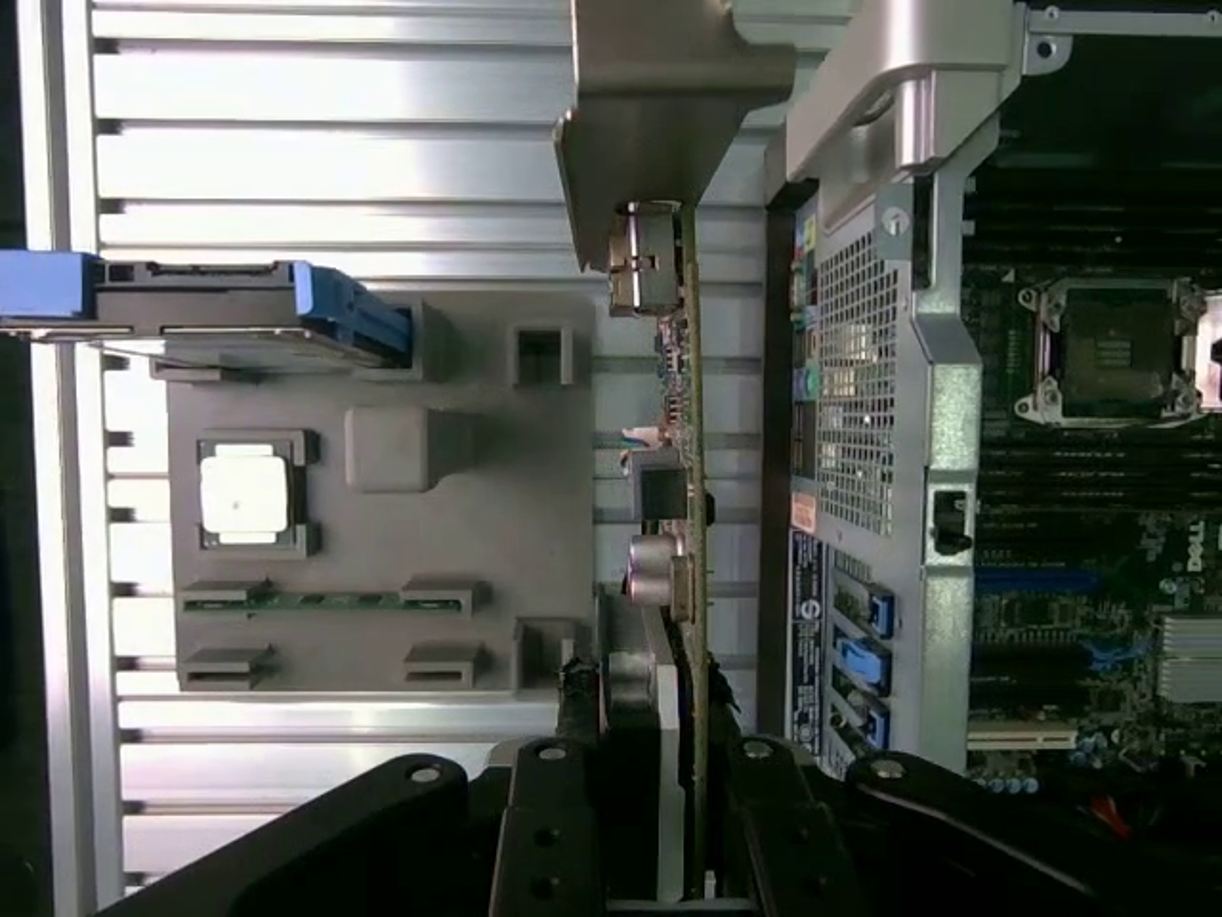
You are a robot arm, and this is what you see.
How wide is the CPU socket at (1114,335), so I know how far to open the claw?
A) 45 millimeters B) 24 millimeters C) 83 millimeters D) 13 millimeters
C
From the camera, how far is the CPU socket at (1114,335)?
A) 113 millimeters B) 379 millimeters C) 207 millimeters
B
